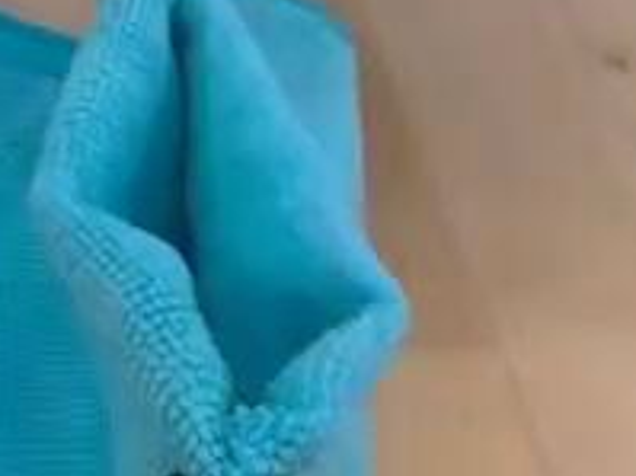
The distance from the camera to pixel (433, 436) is 19.6 centimetres.
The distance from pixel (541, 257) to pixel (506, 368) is 3.4 centimetres.
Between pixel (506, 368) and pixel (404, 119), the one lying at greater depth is pixel (404, 119).
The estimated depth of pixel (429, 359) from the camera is 20.8 centimetres.
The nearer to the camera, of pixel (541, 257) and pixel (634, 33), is pixel (541, 257).
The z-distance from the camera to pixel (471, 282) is 22.5 centimetres.
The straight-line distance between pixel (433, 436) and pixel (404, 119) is 8.6 centimetres.
